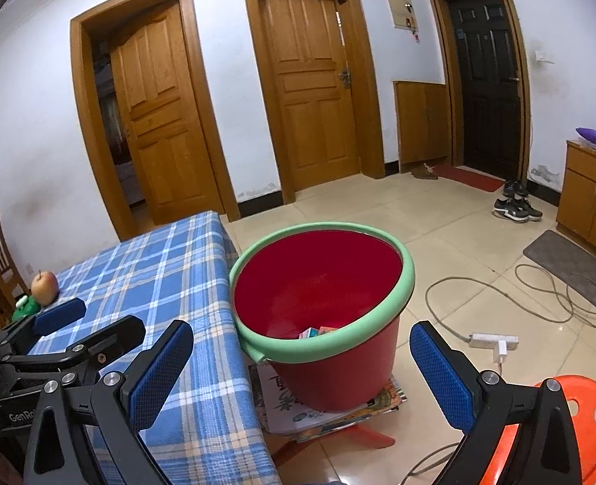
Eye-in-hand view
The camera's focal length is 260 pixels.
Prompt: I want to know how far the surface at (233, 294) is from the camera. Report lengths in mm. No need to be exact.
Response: 324

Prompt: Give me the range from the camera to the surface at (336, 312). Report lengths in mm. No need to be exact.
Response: 489

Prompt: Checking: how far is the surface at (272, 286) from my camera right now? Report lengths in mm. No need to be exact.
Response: 429

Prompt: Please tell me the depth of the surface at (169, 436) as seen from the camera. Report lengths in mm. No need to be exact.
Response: 139

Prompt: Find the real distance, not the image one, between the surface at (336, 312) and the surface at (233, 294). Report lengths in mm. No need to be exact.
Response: 239

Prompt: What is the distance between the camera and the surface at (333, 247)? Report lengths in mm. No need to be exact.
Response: 424

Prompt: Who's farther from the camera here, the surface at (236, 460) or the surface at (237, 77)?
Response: surface at (237, 77)

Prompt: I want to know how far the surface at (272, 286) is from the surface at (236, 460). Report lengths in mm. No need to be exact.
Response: 313

